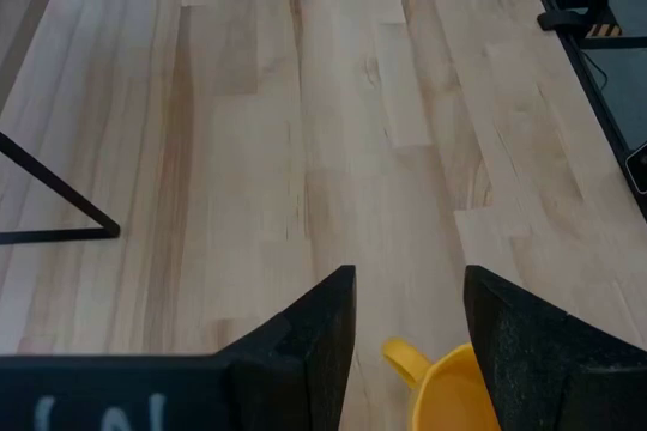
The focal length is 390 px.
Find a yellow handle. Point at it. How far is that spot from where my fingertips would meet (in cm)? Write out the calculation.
Where the fingertips would meet: at (417, 287), depth ≈ 11.0 cm
Yellow handle: at (406, 359), depth ≈ 24.1 cm
Forward = object depth - fingertip depth = 24.1 - 11.0 = 13.1 cm
Right of the fingertips ≈ 0.6 cm
Down from the fingertips ≈ 6.8 cm
Distance = √(forward² + right² + down²) = √(13.1² + 0.6² + 6.8²) = 14.8 cm
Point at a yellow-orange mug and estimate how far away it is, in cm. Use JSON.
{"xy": [452, 407], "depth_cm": 29.8}
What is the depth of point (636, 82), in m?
1.653
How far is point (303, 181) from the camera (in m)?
0.383
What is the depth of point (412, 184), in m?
0.390
